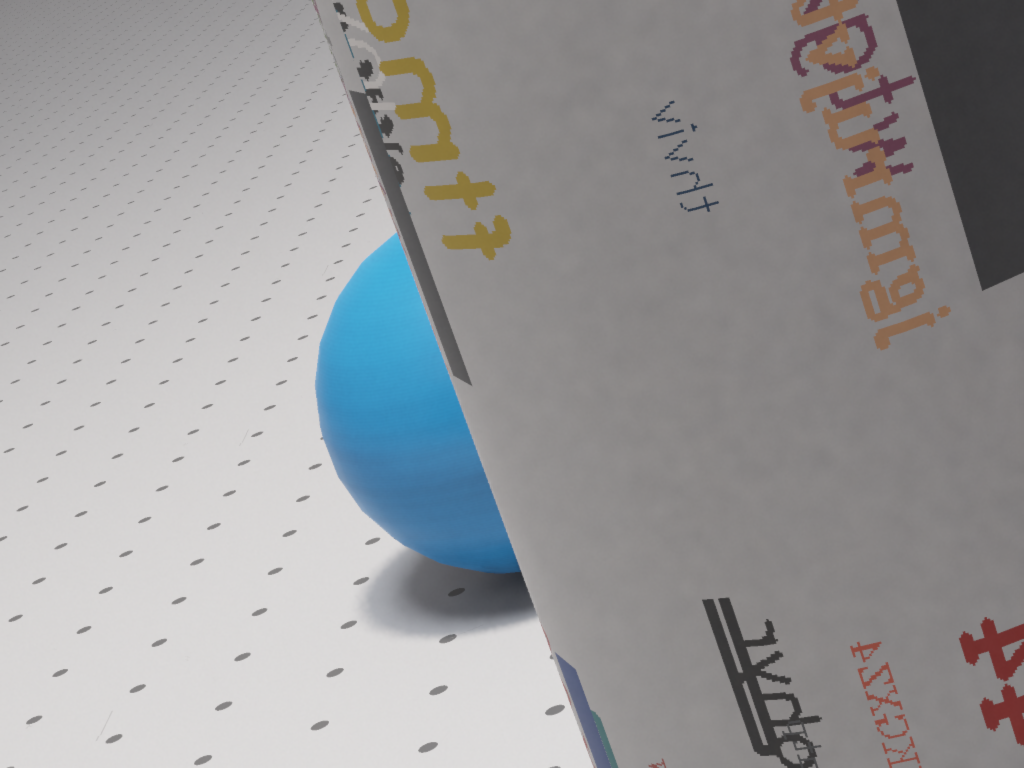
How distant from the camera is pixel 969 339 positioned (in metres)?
0.193

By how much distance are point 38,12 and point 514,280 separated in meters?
2.280

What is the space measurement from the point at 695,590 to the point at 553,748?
154mm

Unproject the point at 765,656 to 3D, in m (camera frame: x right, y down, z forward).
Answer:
(0.022, 0.024, 0.204)

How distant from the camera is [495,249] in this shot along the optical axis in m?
0.202

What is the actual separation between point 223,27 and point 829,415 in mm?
1432

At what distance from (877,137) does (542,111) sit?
0.089 ft

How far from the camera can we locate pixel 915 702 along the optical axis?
0.662ft

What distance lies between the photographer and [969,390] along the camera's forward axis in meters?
0.194

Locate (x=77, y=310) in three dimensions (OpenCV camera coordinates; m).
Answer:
(-0.150, -0.025, 0.812)

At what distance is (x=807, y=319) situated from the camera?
192 mm

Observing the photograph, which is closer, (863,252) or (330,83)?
(863,252)

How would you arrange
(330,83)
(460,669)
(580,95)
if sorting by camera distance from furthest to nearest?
1. (330,83)
2. (460,669)
3. (580,95)

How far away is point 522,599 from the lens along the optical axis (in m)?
0.416

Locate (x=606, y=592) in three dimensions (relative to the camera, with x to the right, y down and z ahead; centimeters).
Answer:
(0.9, 1.9, 21.3)

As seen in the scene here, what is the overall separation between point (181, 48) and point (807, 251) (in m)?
1.397

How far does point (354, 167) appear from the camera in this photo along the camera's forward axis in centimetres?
89.4

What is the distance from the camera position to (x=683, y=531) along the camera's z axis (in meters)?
0.203

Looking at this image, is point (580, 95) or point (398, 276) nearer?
point (580, 95)

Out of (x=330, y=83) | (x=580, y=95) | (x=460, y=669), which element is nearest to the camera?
(x=580, y=95)

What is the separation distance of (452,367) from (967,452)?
51 mm

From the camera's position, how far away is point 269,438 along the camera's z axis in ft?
1.879

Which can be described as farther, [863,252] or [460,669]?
[460,669]
